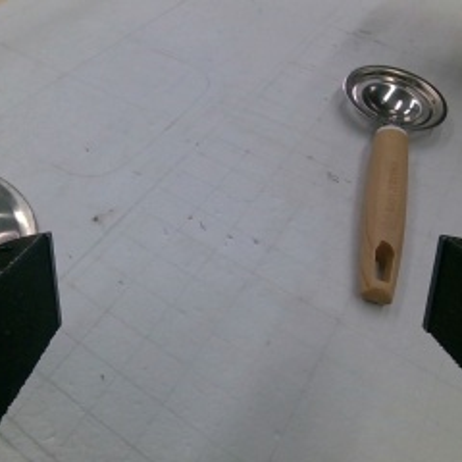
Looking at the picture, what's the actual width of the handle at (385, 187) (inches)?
0.9 in
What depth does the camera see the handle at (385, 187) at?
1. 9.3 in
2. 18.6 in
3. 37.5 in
1. 9.3 in
